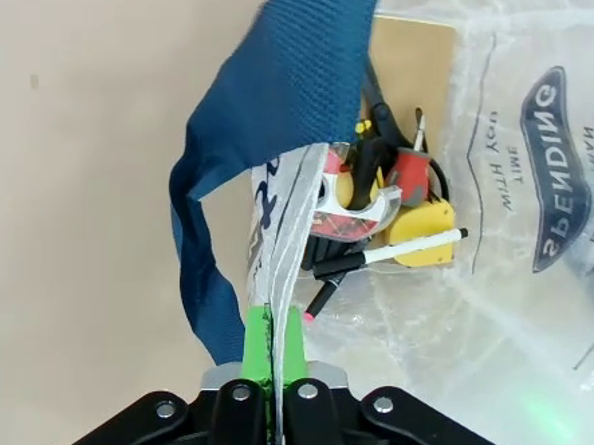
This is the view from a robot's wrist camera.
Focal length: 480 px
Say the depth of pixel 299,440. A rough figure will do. 9 centimeters
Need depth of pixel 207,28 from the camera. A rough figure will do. 37 centimeters
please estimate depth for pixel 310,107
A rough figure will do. 12 centimeters
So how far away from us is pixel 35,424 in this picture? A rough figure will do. 40 centimeters
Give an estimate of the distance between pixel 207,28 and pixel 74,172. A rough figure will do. 16 centimeters
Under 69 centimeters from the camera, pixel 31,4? Yes
